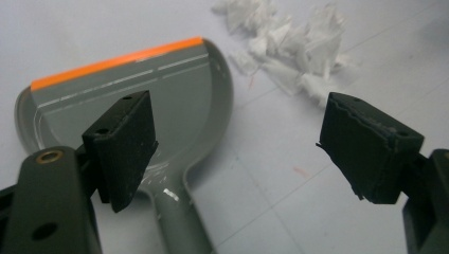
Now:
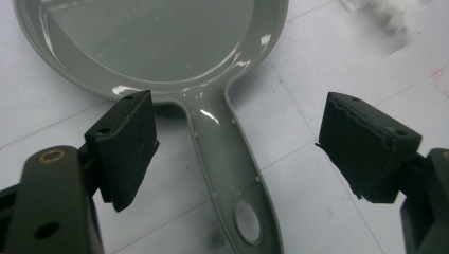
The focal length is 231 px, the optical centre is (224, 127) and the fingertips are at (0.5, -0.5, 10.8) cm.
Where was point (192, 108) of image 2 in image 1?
[156, 192]
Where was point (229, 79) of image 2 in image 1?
[189, 163]
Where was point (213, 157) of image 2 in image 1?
[175, 235]
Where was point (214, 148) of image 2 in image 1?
[176, 227]
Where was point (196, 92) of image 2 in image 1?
[160, 177]
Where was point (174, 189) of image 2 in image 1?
out of view
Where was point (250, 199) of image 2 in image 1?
out of view
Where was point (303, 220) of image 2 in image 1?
out of view
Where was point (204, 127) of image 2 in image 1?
[168, 207]
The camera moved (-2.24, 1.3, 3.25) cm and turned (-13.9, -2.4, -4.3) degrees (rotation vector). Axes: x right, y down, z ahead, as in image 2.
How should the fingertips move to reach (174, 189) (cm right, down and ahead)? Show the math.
Same point in image 1: out of view, so can't triangulate
Depth ~ 15.0 cm
Right of the camera = (x - centre x) * depth / focal length = (174 - 224) * 15.0 / 231 = -3.2 cm
Down from the camera = (y - centre y) * depth / focal length = (189 - 127) * 15.0 / 231 = 4.0 cm
From the fingertips = (right, down, depth) - fingertips = (-3.2, 4.0, 15.0) - (0.5, -0.5, 10.8) = (-3.7, 4.5, 4.2) cm
Between the fingers? no
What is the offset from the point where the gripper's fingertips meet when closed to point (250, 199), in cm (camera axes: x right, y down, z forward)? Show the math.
Same point in image 1: out of view, so can't triangulate
Depth ~ 13.6 cm
Right of the camera = (x - centre x) * depth / focal length = (250 - 224) * 13.6 / 231 = 1.5 cm
Down from the camera = (y - centre y) * depth / focal length = (199 - 127) * 13.6 / 231 = 4.2 cm
From the fingertips = (right, down, depth) - fingertips = (1.5, 4.2, 13.6) - (0.5, -0.5, 10.8) = (1.0, 4.7, 2.8) cm
Between the fingers? no
